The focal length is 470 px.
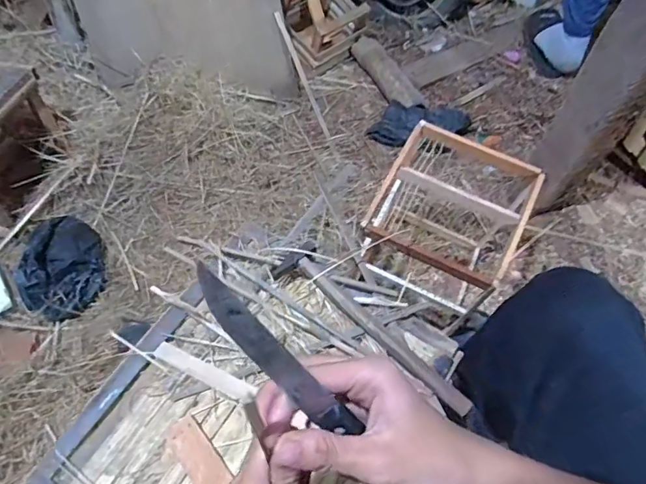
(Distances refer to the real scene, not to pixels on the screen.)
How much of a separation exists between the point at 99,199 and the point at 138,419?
735 mm

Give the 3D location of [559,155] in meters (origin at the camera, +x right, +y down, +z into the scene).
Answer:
(0.435, -0.160, 0.864)

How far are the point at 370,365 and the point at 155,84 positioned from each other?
42.69 inches

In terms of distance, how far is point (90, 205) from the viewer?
1.112m

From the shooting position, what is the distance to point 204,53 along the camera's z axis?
1221mm

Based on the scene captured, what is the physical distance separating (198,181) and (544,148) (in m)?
0.769

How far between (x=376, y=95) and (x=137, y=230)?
2.436 feet

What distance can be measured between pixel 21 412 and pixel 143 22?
90.5cm

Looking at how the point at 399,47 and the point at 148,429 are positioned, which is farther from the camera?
the point at 399,47

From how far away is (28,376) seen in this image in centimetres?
86.0

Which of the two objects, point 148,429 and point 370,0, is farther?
point 370,0

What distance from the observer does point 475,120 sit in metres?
1.222

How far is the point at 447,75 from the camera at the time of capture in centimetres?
141.0

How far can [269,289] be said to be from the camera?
608 mm

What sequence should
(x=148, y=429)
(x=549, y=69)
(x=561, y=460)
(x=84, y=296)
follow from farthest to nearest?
(x=549, y=69)
(x=84, y=296)
(x=148, y=429)
(x=561, y=460)

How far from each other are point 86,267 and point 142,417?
0.574 m

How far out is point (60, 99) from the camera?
120.0 centimetres

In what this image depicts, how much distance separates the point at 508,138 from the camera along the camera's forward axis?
119.2cm

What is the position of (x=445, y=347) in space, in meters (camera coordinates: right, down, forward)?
(0.153, 0.132, 0.587)

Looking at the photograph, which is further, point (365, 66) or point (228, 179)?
point (365, 66)

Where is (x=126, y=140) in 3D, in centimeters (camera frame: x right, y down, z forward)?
(-47.4, -24.6, 113.3)

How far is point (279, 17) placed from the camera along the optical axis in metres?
1.211

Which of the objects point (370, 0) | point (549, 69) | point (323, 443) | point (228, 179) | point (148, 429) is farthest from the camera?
point (370, 0)
